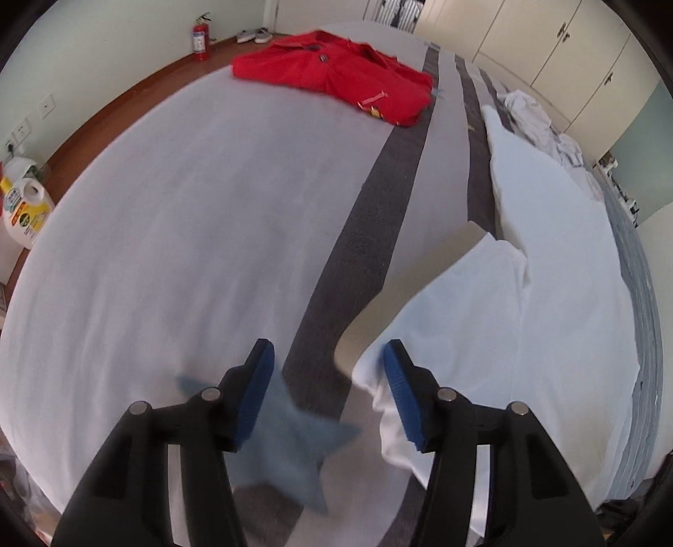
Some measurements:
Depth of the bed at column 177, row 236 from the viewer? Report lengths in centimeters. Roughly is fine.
Depth: 15 cm.

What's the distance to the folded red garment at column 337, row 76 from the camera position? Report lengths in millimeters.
The folded red garment at column 337, row 76 sits about 227 mm away.

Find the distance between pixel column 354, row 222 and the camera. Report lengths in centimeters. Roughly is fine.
The camera is 19 cm from pixel column 354, row 222.

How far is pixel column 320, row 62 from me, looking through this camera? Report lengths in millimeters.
Close to 219 mm.

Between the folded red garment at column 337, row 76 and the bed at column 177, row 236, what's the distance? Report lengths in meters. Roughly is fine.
~0.24 m

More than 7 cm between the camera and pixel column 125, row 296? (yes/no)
Yes

